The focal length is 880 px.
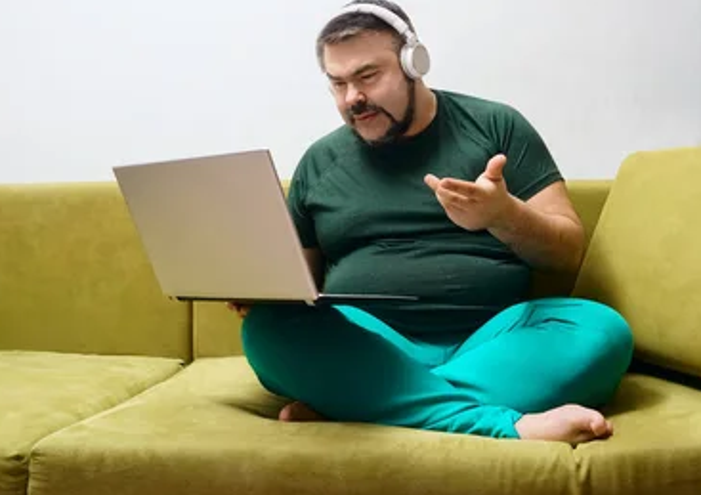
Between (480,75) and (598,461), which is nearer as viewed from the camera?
(598,461)

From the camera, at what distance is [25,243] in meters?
1.79

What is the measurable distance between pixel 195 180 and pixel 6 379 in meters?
0.62

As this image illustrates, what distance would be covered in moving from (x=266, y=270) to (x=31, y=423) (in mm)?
413

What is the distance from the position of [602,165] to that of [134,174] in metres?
1.13

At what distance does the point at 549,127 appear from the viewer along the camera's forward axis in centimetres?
193

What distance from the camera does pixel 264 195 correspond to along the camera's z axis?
1010 mm

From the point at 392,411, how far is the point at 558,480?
0.23 meters

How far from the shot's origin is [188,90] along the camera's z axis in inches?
79.6

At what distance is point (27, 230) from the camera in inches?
70.7

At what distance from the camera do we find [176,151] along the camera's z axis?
2027mm

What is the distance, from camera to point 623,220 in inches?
58.3

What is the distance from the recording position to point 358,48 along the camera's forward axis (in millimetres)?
1453

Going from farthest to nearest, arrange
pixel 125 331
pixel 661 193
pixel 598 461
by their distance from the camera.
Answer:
pixel 125 331 → pixel 661 193 → pixel 598 461

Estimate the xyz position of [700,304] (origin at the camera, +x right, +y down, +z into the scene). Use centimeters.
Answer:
(50, 8, 124)

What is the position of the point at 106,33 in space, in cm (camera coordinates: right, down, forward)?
(-56, -49, 204)

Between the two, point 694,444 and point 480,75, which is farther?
point 480,75

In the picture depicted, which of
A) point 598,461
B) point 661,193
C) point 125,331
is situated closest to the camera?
point 598,461

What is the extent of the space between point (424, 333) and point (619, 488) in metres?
0.48

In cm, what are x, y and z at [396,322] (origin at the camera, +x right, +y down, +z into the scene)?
(7, 12, 144)

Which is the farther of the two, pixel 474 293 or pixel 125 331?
pixel 125 331

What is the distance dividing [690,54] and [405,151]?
0.78m

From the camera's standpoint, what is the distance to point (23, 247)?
1.79 metres
